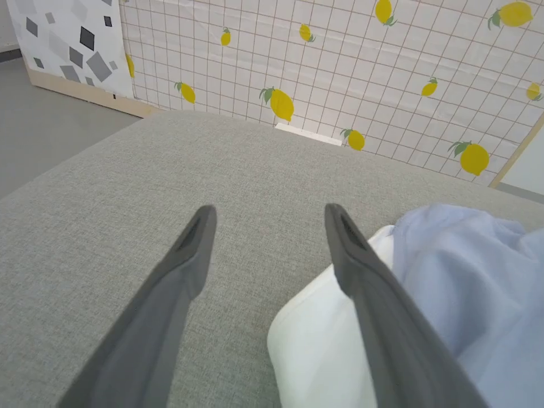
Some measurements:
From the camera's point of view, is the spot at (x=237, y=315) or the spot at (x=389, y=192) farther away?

the spot at (x=389, y=192)

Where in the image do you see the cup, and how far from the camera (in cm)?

I can't spot any cup.

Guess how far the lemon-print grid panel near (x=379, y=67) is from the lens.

74.6 centimetres

